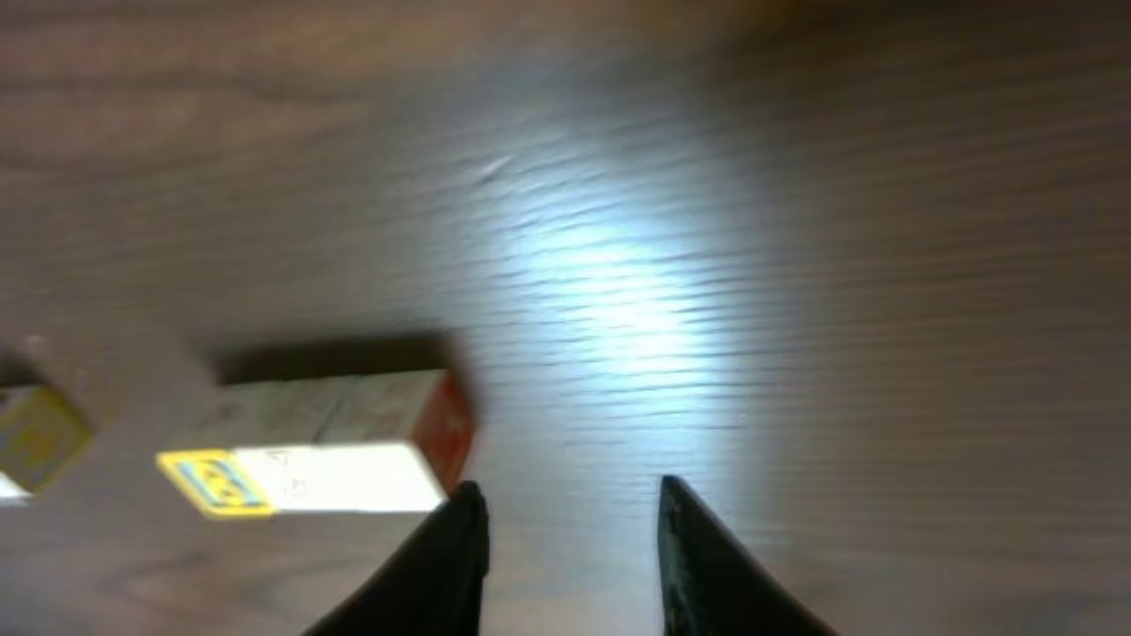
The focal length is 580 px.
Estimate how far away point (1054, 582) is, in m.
0.178
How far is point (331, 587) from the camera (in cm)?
26.8
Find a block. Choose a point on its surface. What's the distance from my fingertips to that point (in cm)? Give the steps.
Where the fingertips would meet: at (559, 526), depth ≈ 9.5 cm
Block: at (331, 444), depth ≈ 15.8 cm
Forward = object depth - fingertip depth = 15.8 - 9.5 = 6.3 cm
Right of the fingertips ≈ -6.3 cm
Down from the fingertips ≈ 0.1 cm
Distance = √(forward² + right² + down²) = √(6.3² + (-6.3)² + 0.1²) = 8.9 cm
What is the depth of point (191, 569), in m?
0.285
